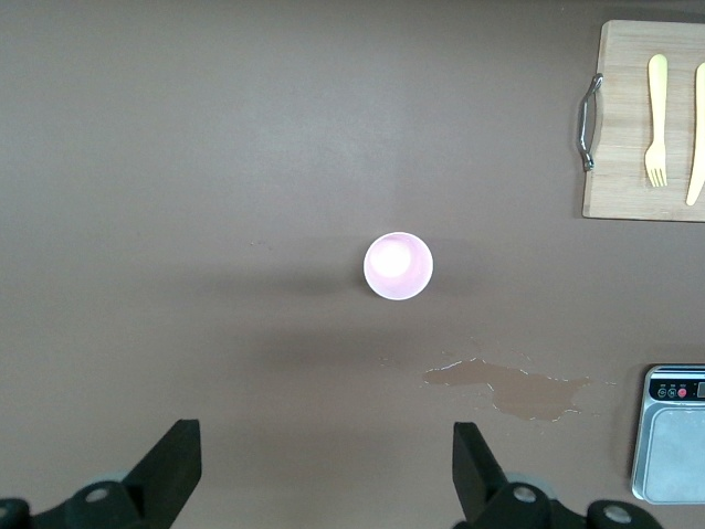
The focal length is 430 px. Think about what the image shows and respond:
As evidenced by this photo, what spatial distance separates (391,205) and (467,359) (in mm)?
232

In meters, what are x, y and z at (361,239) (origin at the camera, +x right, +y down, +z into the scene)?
(0.012, -0.032, 0.548)

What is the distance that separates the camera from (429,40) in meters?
0.517

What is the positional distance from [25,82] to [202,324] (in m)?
0.347

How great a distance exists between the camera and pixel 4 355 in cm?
54.3

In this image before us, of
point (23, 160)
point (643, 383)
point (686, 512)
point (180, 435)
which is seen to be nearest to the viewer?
point (180, 435)

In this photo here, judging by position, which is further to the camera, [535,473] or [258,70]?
[535,473]

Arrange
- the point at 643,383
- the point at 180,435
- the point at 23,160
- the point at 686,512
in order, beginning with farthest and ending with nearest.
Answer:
the point at 686,512 → the point at 643,383 → the point at 23,160 → the point at 180,435

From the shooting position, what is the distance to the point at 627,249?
0.568 meters

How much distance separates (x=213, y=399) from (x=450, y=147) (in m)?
0.449

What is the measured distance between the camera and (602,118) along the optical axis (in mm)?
536

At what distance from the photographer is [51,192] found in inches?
20.41

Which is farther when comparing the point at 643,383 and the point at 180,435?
the point at 643,383

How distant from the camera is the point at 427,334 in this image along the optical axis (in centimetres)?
57.0

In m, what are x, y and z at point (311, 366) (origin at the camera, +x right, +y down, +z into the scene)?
(-0.055, 0.135, 0.568)

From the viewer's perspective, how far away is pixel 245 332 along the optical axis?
55.7 cm

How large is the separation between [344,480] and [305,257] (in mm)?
319

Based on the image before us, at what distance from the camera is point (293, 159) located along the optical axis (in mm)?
529

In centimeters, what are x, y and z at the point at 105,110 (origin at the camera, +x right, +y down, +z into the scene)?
(-29.3, -18.2, 50.9)

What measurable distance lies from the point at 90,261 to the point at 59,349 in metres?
0.124

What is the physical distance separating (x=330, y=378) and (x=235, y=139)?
0.328 m

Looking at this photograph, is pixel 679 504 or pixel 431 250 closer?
pixel 431 250

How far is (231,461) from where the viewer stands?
581mm
